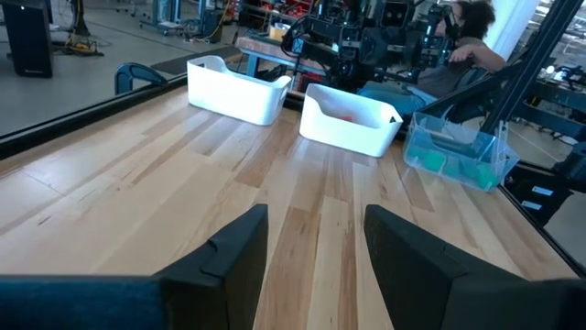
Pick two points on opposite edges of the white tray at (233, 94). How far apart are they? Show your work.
Physical size ~ 19.0 cm
Opposite edges: (188, 76), (282, 103)
Apparent size = sqrt((282 - 188)**2 + (103 - 76)**2) = 98 px
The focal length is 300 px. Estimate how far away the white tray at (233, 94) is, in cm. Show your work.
Distance from the camera = focal length * physical size / apparent size = 300 * 19.0 / 98 = 58.2 cm
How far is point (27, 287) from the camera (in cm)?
3.5
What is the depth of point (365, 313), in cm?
26.9
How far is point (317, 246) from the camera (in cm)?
33.1
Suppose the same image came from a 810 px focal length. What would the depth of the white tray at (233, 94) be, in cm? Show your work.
Distance from the camera = focal length * physical size / apparent size = 810 * 19.0 / 98 = 157.0 cm
